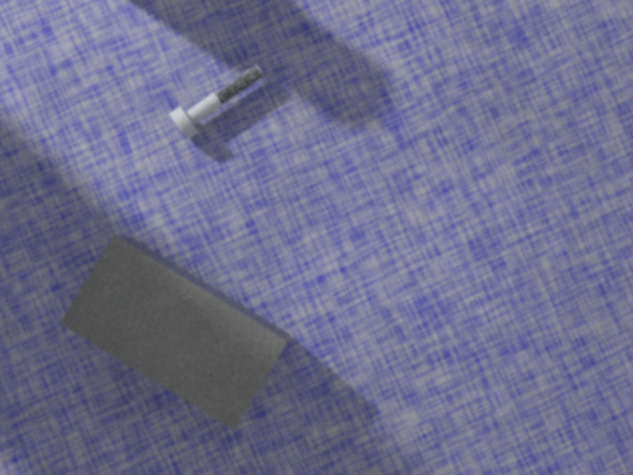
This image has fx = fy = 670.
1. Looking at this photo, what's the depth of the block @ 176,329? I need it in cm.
about 30.5 centimeters
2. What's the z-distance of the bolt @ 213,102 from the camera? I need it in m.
about 0.327 meters
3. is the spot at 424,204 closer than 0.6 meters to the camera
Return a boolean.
true
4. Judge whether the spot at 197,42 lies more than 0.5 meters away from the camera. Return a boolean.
false
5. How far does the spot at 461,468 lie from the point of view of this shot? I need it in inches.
about 13.4 inches
